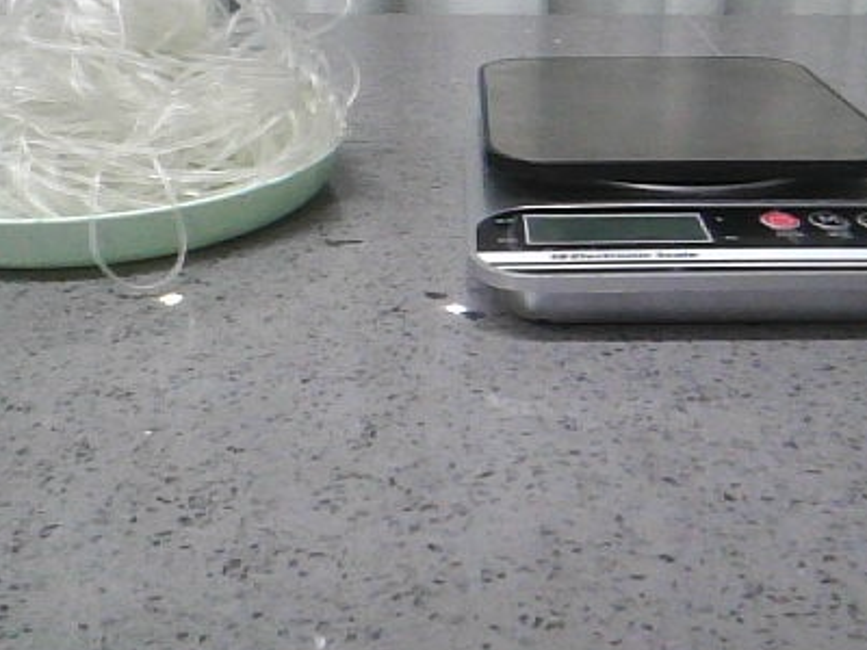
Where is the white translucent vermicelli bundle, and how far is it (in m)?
(122, 81), 0.353 m
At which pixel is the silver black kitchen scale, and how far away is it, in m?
(640, 189), 0.347 m
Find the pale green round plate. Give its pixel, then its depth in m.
(48, 200), 0.344 m
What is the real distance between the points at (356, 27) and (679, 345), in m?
0.533
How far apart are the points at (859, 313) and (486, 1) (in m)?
0.526
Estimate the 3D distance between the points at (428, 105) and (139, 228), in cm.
56.3
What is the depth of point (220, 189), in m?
0.352
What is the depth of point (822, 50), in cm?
83.1
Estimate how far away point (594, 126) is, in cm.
84.6
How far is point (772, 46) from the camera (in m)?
0.833
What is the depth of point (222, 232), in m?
0.350
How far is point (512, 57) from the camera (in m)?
0.775
